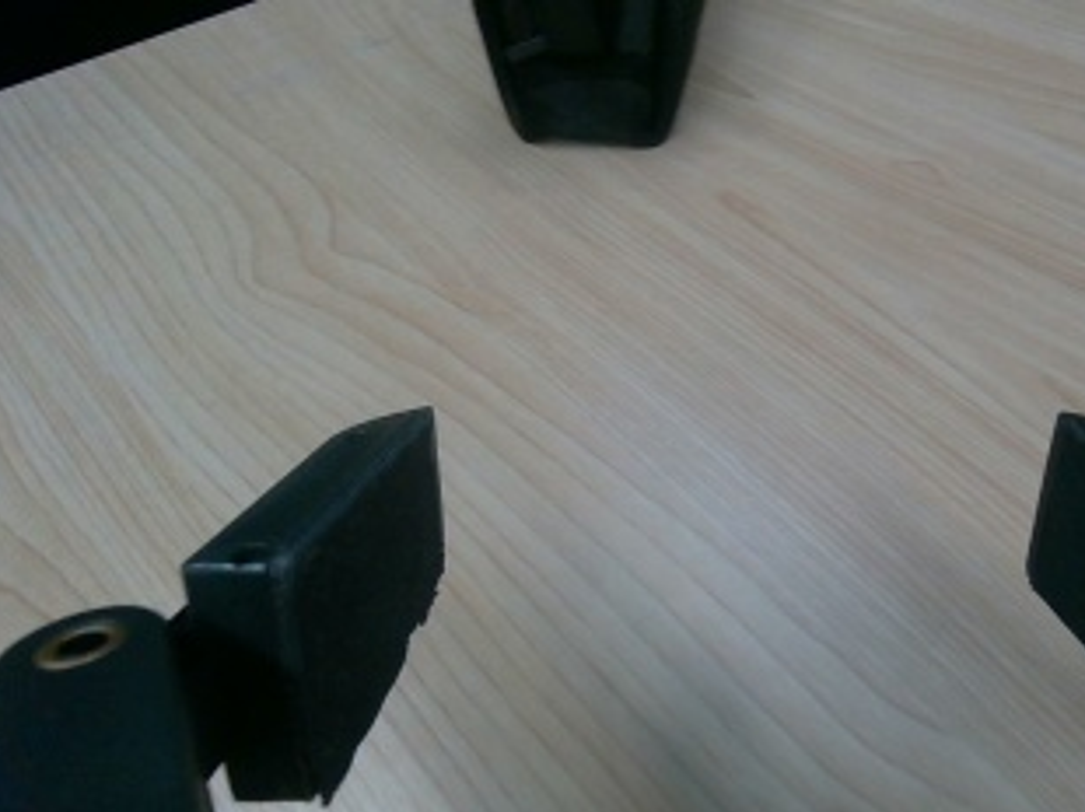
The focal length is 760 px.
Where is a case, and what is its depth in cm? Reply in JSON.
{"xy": [593, 61], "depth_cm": 25.1}
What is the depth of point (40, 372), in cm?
21.4
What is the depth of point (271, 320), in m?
0.22
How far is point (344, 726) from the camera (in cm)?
7.2
